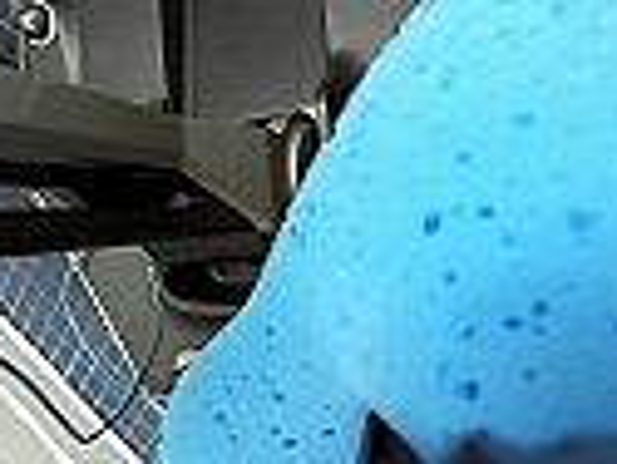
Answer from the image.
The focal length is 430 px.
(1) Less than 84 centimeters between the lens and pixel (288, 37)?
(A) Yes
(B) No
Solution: (A)
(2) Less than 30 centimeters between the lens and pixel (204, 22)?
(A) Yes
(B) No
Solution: (B)
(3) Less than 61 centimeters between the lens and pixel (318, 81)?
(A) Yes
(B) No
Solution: (A)
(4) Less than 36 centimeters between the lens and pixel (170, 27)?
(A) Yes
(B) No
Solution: (B)
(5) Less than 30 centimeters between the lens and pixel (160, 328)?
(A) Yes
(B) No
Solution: (B)
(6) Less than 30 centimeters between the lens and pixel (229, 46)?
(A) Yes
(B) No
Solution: (B)
